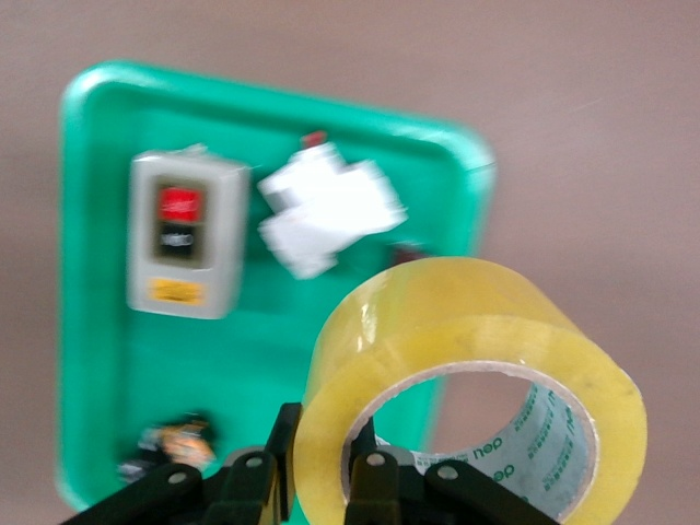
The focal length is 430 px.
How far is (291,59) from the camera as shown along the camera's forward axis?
0.27m

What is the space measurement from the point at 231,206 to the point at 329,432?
0.16 m

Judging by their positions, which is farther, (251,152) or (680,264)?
(680,264)

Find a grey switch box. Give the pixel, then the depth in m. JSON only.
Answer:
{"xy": [184, 235], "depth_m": 0.246}

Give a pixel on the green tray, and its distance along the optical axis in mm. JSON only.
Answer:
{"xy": [92, 329], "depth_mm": 290}

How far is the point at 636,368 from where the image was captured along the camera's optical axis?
0.35 m

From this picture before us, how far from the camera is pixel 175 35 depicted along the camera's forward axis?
0.27 metres

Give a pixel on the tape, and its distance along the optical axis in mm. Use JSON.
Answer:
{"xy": [470, 383], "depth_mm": 343}

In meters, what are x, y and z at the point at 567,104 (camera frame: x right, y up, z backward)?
(0.147, 0.112, -0.289)

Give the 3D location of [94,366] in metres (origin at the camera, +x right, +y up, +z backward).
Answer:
(-0.184, -0.071, -0.299)

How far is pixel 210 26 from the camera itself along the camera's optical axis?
0.872ft

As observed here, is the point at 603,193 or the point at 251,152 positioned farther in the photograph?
the point at 603,193

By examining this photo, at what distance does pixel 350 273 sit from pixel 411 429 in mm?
126

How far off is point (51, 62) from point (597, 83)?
14.11 inches

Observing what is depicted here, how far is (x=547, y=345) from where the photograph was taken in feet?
0.37

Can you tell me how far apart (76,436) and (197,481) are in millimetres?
259

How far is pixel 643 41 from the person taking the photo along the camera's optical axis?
281mm

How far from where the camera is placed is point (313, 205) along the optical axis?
26.3 cm

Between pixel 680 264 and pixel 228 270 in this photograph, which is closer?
pixel 228 270

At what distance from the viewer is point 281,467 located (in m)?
0.13
